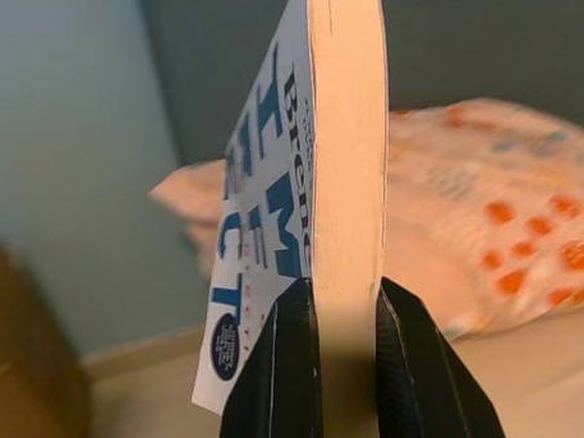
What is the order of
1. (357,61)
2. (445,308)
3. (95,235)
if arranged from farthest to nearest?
(95,235) → (445,308) → (357,61)

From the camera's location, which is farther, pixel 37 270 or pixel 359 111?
pixel 37 270

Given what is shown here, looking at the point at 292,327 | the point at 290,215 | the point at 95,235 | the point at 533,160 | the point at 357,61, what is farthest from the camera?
the point at 95,235

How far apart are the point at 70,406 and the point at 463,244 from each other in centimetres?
69.4

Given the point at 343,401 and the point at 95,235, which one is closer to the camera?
the point at 343,401

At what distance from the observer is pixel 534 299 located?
0.534 m

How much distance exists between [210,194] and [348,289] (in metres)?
0.602

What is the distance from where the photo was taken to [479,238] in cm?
53.6

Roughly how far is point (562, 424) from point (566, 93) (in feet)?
1.821

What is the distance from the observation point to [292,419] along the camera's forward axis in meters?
0.067

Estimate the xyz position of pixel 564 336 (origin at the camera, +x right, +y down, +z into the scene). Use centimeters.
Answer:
(29.6, 12.8, 56.3)

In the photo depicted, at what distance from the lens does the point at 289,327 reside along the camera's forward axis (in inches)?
3.25

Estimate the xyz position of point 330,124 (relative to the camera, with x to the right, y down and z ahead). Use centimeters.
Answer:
(0.7, -1.8, 9.9)

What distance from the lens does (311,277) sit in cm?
9.2

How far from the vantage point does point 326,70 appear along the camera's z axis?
0.102 meters

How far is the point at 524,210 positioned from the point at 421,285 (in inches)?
5.89

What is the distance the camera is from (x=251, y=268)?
0.587ft

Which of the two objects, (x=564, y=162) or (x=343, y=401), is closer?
(x=343, y=401)

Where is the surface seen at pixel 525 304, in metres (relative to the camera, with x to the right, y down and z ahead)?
(0.240, 0.088, 0.533)

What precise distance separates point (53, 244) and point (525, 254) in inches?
27.22

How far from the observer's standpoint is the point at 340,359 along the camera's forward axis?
0.290 ft

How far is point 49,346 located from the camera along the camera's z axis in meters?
0.832

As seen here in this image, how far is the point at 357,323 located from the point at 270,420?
0.028 m
